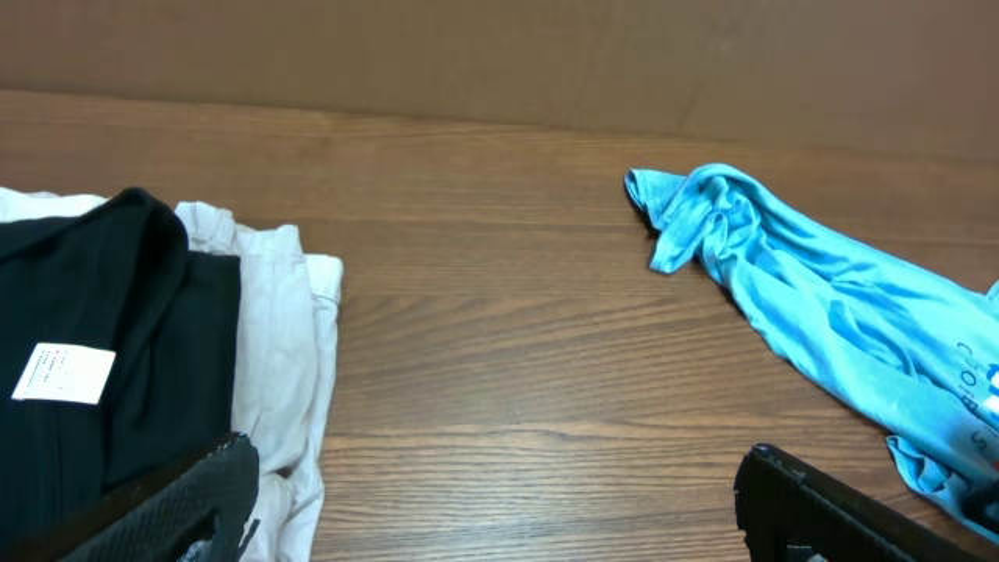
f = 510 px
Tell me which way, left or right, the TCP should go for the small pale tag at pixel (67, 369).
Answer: I'd say left.
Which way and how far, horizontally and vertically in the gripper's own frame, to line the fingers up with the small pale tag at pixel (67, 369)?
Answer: Shift 204 mm to the left and 69 mm down.
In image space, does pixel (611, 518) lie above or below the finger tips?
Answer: In the image, pixel (611, 518) is below the finger tips.
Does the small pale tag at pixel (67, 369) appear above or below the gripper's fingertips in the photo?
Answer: The small pale tag at pixel (67, 369) appears above the gripper's fingertips in the photo.
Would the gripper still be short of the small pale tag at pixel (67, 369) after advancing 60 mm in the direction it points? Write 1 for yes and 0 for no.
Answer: 1
